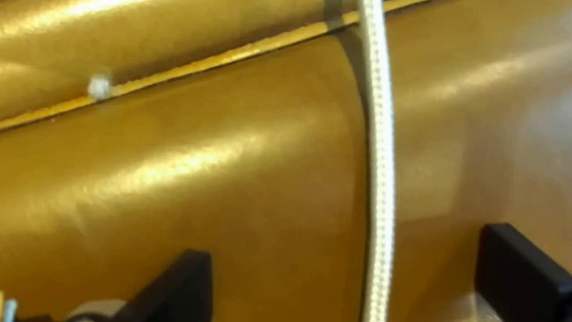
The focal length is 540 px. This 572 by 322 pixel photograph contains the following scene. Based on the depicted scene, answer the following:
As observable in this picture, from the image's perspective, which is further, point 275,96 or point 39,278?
point 275,96

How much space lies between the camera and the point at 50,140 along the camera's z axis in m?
0.157

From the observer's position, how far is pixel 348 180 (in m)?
0.168

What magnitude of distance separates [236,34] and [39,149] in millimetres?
73

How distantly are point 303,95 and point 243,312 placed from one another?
0.070m

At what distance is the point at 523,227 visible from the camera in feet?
0.572

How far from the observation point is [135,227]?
0.153 metres

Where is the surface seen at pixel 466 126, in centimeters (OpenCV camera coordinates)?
(5.8, -1.1, 18.0)

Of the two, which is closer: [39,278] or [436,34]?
[39,278]

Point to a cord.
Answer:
[383, 143]

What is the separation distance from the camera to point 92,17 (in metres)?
0.165

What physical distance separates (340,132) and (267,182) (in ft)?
0.094

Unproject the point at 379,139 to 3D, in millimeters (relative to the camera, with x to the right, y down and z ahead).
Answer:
(28, -6, 167)

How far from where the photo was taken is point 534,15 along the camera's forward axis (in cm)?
19.5

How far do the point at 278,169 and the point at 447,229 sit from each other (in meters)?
0.056

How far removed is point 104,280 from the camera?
0.147 m

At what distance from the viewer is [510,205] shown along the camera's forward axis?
0.176m
